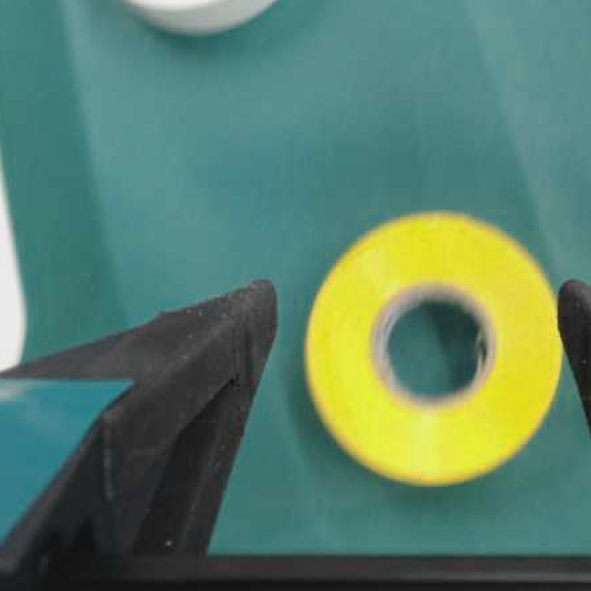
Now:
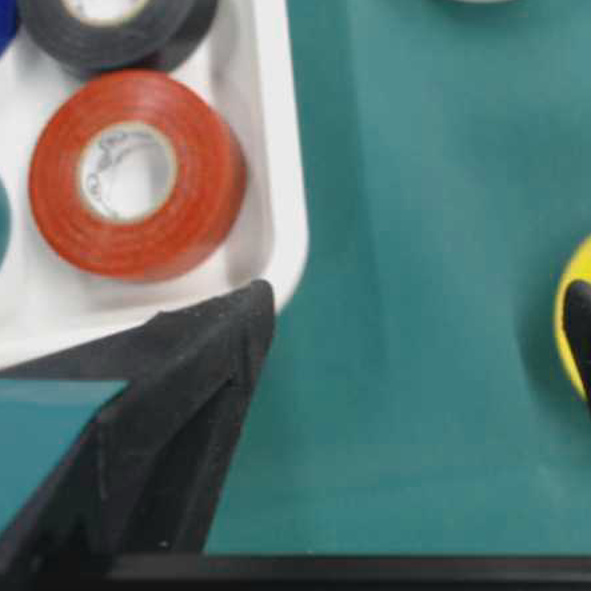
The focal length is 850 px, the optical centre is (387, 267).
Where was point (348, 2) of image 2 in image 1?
[71, 51]
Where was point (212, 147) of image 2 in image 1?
out of view
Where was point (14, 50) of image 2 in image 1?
out of view
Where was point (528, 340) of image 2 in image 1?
[293, 383]
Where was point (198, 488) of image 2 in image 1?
on the gripper
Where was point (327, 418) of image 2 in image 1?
hidden
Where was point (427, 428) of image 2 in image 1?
hidden
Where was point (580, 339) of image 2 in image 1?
on the gripper
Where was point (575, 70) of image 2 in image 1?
[309, 92]
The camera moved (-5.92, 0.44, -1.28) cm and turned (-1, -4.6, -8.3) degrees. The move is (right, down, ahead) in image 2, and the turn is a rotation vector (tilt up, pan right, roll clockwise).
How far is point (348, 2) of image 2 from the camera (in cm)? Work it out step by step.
In image 1: (71, 51)
Lens distortion: small
Corrected for the turn = (71, 51) rotated by (1, 4.6, 8.3) degrees = (179, 3)
Disparity in x = 179 - 348 = -169 px
Pixels from centre = 179 - 387 = -208 px
Depth = (focal length * move right - pixels from centre * move ahead) / disparity = (850 * (-5.92) - (-208) * (-1.28)) / (-169) = (-5032 - 266.24) / (-169) = -5298.24 / (-169) = 31.4 cm
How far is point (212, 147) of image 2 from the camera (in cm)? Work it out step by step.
In image 1: out of view, so can't triangulate
Estimated depth: about 29.1 cm
